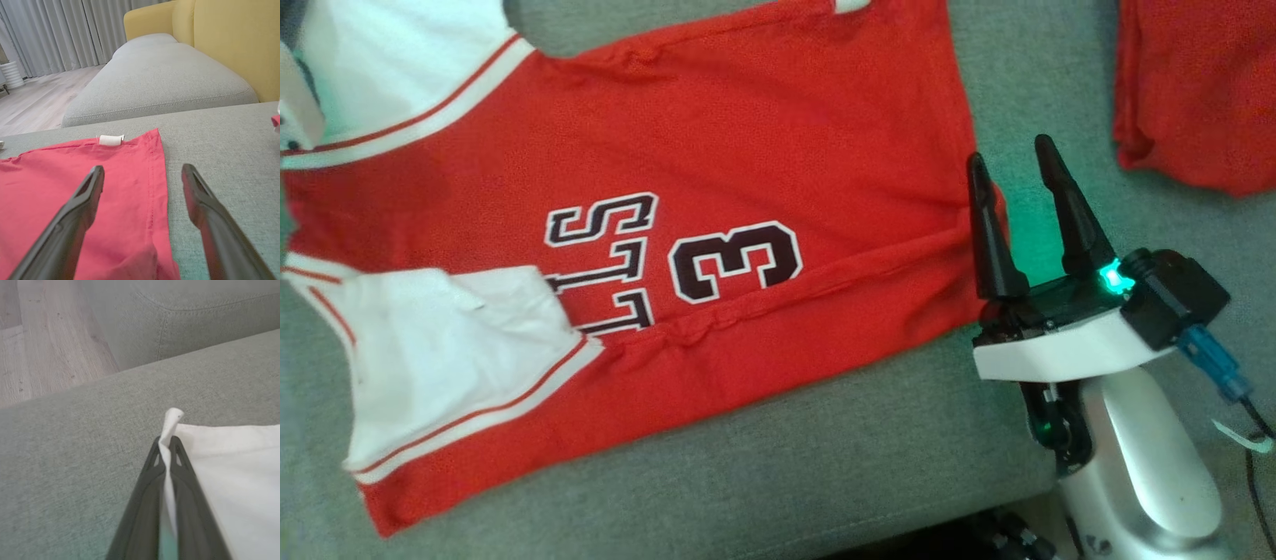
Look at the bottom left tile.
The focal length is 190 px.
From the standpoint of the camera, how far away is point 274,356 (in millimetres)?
164

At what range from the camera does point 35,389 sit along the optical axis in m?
0.64

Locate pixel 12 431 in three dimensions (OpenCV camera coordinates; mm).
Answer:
(-95, 9, 153)

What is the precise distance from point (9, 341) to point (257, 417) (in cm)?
88.1

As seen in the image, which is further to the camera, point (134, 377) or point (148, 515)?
point (134, 377)

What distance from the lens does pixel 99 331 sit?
75.1cm

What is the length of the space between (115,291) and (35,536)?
1.213ft

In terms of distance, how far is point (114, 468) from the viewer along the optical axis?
0.402 ft

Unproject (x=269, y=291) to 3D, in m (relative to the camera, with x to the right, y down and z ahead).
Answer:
(0.206, -0.209, 0.279)

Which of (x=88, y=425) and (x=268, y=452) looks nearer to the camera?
(x=268, y=452)

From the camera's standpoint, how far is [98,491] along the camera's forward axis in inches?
4.58

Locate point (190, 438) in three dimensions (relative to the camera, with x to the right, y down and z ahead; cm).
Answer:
(3.4, 1.2, 12.4)

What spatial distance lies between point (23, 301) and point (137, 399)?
0.99m

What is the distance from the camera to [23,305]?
0.86 metres

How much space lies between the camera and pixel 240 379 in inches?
6.02

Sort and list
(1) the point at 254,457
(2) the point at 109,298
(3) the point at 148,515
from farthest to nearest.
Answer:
1. (2) the point at 109,298
2. (1) the point at 254,457
3. (3) the point at 148,515

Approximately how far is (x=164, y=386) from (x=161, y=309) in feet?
0.58

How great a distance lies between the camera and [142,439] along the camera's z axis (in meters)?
0.13

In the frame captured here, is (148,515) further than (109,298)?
No

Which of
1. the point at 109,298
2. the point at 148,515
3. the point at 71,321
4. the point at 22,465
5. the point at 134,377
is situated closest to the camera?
the point at 148,515

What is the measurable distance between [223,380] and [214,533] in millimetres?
132

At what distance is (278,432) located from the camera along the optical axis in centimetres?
12.0

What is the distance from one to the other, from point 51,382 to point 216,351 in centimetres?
58.3
